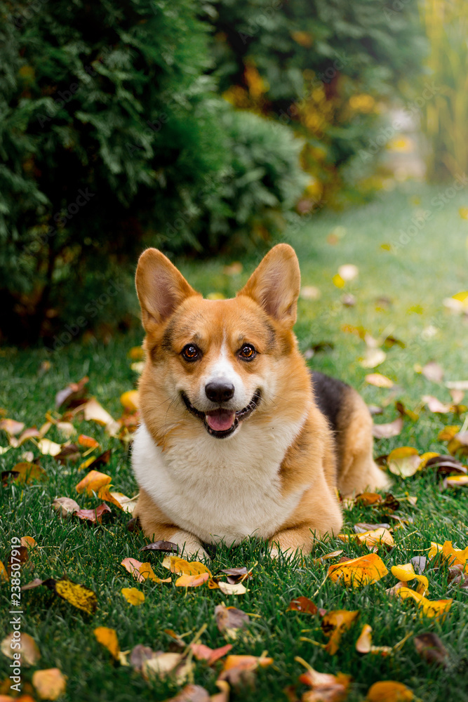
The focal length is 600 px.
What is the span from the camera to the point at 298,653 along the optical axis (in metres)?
1.76

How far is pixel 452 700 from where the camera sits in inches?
63.2

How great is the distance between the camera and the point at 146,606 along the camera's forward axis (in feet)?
6.59

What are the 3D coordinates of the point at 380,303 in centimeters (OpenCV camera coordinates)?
(142, -46, 579)

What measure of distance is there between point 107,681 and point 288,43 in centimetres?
838

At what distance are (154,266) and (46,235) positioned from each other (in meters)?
2.48

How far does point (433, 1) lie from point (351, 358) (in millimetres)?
8458

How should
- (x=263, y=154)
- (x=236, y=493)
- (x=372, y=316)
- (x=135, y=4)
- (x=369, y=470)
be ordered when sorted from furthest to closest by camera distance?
(x=263, y=154) > (x=372, y=316) > (x=135, y=4) > (x=369, y=470) > (x=236, y=493)

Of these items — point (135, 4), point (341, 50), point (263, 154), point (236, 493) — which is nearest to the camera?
point (236, 493)

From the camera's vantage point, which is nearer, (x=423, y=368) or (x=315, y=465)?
(x=315, y=465)

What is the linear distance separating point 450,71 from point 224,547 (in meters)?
10.7

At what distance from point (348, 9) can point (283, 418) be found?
25.8 feet

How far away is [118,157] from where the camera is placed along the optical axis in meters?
4.41

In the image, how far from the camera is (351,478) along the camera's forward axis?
308 cm

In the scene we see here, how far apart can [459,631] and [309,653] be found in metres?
0.49

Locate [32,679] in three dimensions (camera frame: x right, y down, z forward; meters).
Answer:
(-0.56, 0.91, 1.66)

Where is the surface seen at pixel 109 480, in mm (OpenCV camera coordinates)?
(-607, 629, 2904)

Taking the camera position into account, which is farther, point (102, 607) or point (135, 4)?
point (135, 4)

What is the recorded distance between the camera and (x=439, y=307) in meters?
5.73

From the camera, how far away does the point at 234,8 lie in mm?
7672

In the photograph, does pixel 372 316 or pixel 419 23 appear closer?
pixel 372 316

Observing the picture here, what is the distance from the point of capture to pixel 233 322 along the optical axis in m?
2.52

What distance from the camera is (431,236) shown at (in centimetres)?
802
